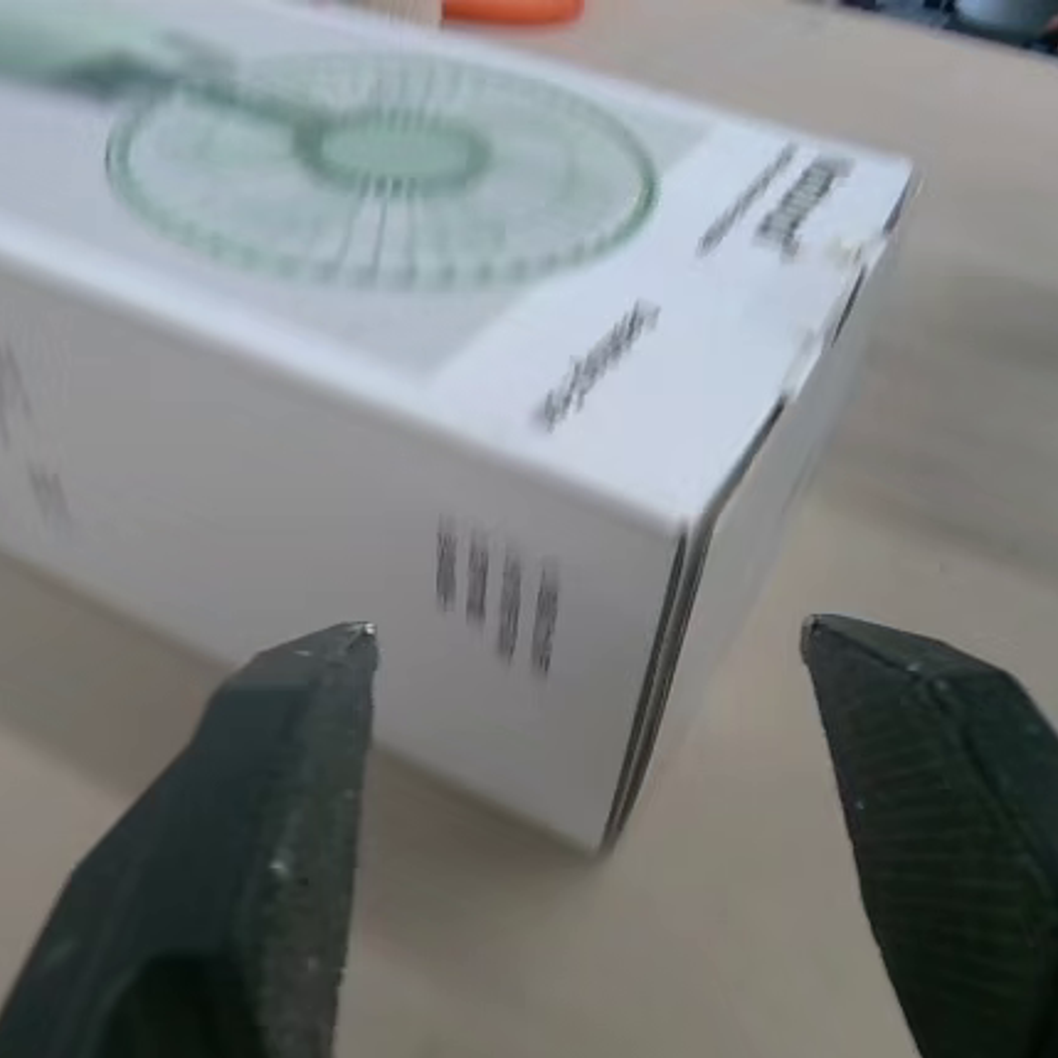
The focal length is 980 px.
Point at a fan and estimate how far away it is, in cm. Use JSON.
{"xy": [432, 173], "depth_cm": 20.4}
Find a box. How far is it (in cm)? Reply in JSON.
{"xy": [284, 321], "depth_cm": 15.9}
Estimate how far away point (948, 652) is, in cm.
8.2
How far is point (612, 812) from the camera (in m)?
0.175
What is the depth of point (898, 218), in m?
0.224
